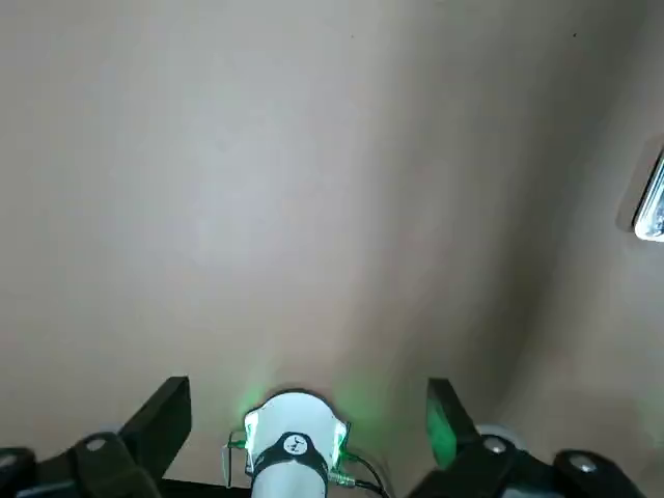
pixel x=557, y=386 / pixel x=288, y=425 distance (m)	0.492
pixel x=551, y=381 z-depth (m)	0.729
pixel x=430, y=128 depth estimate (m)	0.578
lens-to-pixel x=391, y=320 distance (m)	0.683
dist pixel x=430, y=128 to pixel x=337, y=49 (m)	0.168
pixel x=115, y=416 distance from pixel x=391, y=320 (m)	0.547
